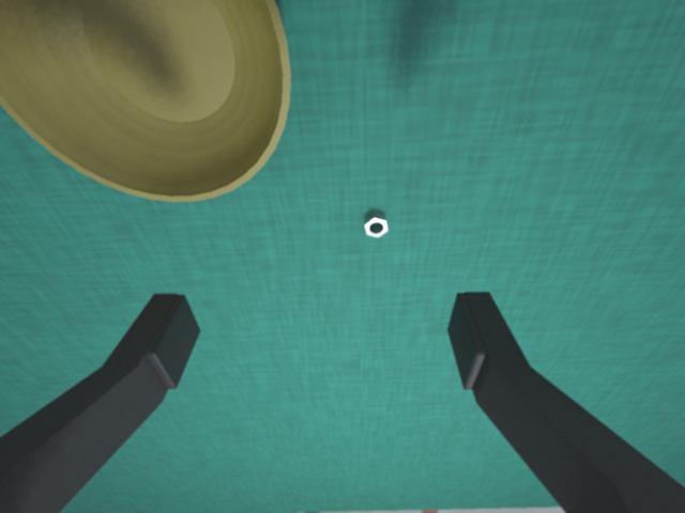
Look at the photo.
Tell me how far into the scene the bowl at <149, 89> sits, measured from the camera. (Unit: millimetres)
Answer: Somewhere near 159 millimetres.
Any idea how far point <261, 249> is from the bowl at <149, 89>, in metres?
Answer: About 0.106 metres apart.
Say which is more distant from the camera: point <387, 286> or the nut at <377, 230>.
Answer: It's point <387, 286>.
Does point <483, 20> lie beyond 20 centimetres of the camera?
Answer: Nope.
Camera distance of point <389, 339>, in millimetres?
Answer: Looks like 292 millimetres.
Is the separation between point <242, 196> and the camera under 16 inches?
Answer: Yep.
